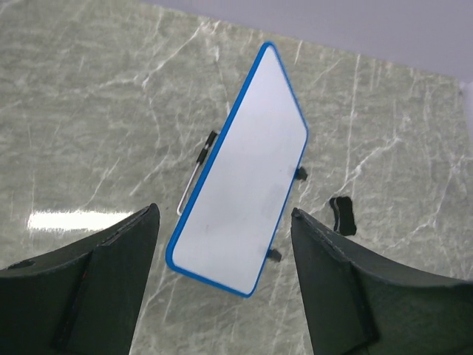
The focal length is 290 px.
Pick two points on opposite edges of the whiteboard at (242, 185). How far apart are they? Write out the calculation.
Actual span ≈ 30.0 cm
Opposite edges: (205, 282), (286, 74)
Span in pixels = √((286 − 205)² + (282 − 74)²) = 223 px
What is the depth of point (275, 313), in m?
0.46
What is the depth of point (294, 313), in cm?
46.6
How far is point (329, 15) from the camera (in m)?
0.54
